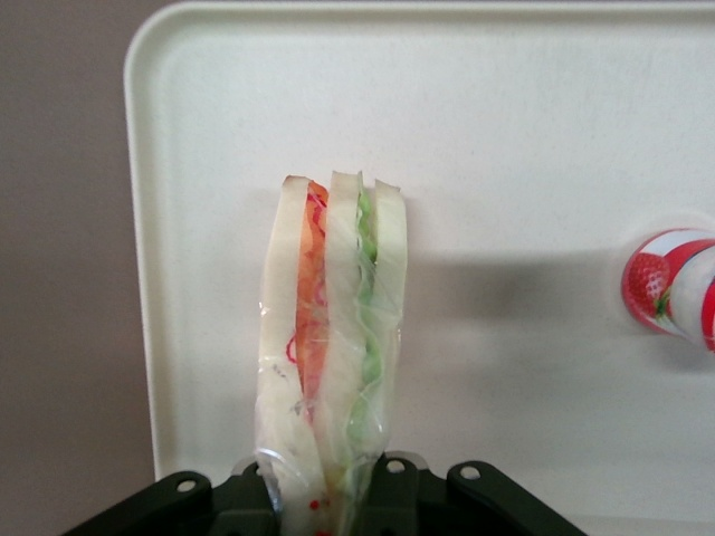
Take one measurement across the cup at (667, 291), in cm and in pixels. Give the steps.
True size ≈ 4.6 cm
Opposite edges: (667, 230), (667, 333)
Size in the image = 333 − 230 = 103 px
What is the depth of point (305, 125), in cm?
19.9
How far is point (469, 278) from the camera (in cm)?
20.8
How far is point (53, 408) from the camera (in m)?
0.237
